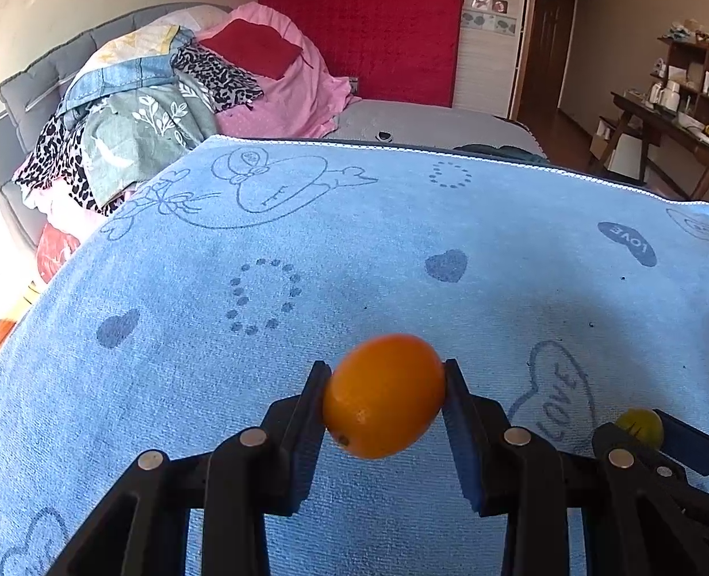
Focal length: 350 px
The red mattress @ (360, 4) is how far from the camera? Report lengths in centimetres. ~218.6 cm.
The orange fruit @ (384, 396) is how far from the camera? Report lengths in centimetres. ~9.8 cm.
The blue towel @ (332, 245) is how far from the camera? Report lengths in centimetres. ~26.2 cm.
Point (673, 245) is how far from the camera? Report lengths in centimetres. ~27.7 cm.
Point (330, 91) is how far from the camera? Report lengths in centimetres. ~173.2 cm.
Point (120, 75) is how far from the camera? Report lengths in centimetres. ~71.8 cm.
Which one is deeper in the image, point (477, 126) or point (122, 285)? Point (477, 126).
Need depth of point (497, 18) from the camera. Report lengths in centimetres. ~226.2 cm.
